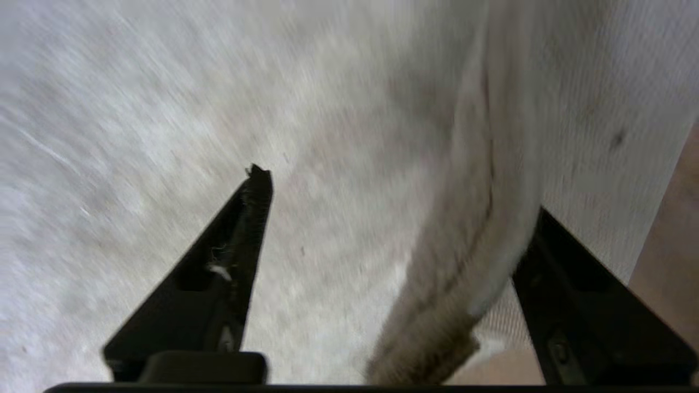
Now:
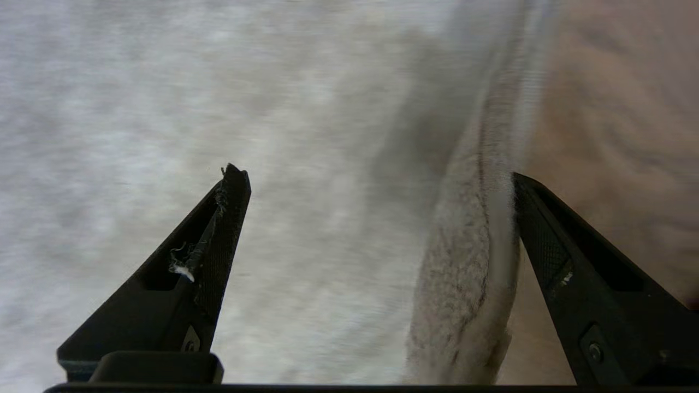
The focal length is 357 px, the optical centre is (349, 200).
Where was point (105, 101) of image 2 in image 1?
[106, 56]
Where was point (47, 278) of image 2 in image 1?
[94, 266]
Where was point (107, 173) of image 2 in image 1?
[128, 147]
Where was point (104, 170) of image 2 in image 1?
[123, 144]
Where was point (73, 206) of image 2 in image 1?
[101, 189]
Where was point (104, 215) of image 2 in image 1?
[135, 196]
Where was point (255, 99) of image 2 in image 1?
[292, 29]
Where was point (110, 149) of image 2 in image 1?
[124, 118]
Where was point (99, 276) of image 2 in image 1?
[144, 261]
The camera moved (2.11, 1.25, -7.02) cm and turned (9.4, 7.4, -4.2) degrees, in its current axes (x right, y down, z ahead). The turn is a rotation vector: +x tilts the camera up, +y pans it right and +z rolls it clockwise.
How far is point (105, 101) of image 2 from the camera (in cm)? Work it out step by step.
Match in image 1: (106, 56)
Lens distortion: small
With the camera's turn undone = (106, 56) rotated by (-9.4, -7.4, 4.2) degrees = (59, 90)
Shift in x = 59 - 105 = -46 px
Pixels from centre = 59 - 349 = -290 px
Depth = (focal length * move right - pixels from centre * move ahead) / shift = (357 * 2.11 - (-290) * (-7.02)) / (-46) = (753.27 - 2035.8) / (-46) = -1282.53 / (-46) = 27.9 cm
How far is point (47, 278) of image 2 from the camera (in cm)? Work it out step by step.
Match in image 1: (94, 266)
Lens distortion: small
With the camera's turn undone = (94, 266) rotated by (-9.4, -7.4, 4.2) degrees = (-5, 316)
Shift in x = -5 - 47 = -52 px
Pixels from centre = -5 - 349 = -354 px
Depth = (focal length * move right - pixels from centre * move ahead) / shift = (357 * 2.11 - (-354) * (-7.02)) / (-52) = (753.27 - 2485.08) / (-52) = -1731.81 / (-52) = 33.3 cm
